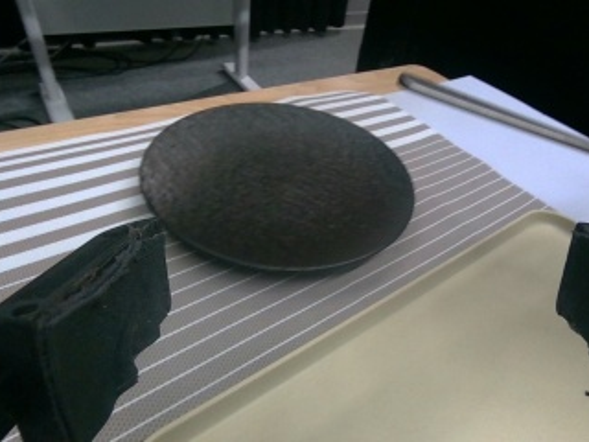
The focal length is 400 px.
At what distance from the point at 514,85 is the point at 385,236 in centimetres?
114.9

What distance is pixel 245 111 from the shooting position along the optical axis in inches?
14.71

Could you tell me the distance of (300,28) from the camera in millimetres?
2421

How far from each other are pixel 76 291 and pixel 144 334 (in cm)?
2.0

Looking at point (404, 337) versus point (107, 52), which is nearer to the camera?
point (404, 337)

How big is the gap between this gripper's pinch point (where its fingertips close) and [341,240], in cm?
16.6

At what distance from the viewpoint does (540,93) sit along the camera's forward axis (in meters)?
1.10

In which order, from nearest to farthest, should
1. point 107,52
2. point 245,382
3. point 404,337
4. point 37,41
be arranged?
point 245,382 < point 404,337 < point 37,41 < point 107,52

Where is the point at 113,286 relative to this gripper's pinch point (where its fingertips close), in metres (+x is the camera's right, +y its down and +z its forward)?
(-0.050, 0.005, -0.040)

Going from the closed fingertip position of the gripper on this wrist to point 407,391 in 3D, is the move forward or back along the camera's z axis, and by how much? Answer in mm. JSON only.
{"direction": "forward", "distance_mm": 101}

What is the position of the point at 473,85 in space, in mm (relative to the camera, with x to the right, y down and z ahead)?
(260, -196, 558)

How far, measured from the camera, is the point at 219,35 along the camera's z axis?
85.92 inches

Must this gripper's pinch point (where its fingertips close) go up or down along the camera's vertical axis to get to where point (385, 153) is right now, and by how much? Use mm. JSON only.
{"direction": "up", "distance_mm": 66}

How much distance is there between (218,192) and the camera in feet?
1.00

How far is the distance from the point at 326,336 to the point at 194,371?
0.07 m

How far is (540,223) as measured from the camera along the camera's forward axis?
33.1 centimetres

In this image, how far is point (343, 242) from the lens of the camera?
0.27 m

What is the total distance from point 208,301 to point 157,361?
0.147 ft

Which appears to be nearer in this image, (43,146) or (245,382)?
(245,382)

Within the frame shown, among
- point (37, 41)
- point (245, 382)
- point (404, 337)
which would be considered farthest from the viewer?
point (37, 41)

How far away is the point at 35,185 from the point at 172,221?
121mm

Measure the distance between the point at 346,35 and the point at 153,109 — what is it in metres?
2.37

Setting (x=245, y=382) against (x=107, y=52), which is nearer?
(x=245, y=382)

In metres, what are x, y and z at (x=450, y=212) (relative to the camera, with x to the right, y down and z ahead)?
(0.134, -0.007, 0.334)

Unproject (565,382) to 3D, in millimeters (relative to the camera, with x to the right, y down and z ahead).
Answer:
(163, 97, 226)

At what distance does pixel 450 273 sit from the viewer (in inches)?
10.79

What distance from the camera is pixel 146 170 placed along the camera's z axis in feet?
0.96
